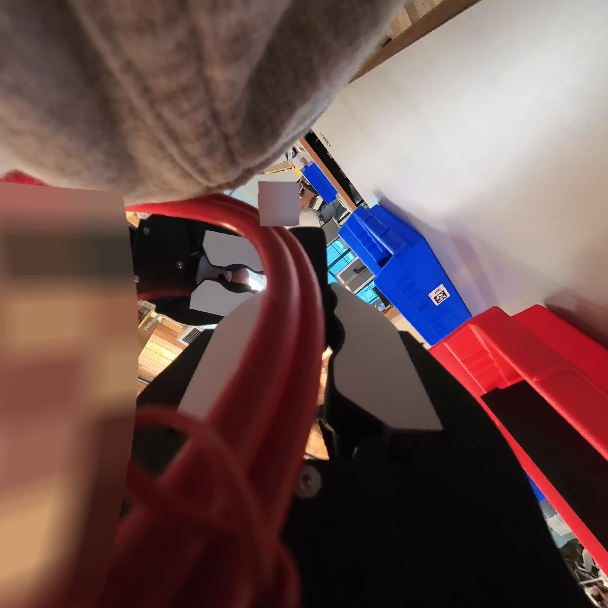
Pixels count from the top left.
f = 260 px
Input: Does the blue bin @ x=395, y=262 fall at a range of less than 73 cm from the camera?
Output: yes
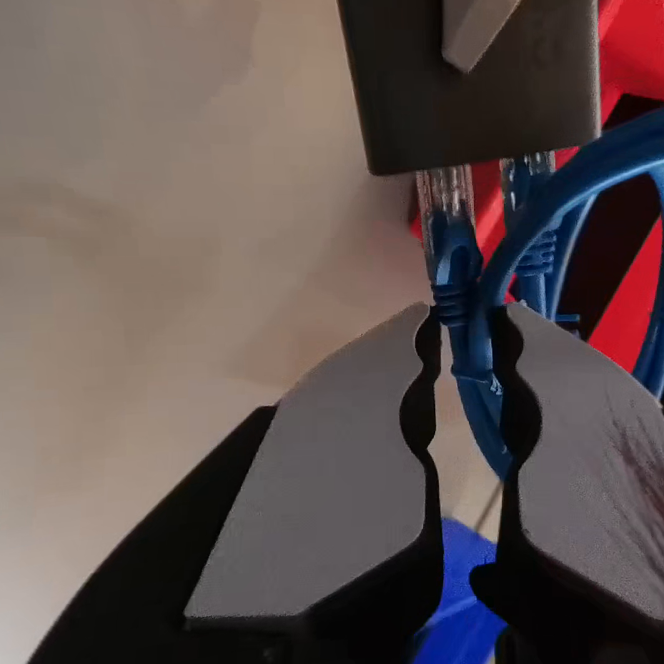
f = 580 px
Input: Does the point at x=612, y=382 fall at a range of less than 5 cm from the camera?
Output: no
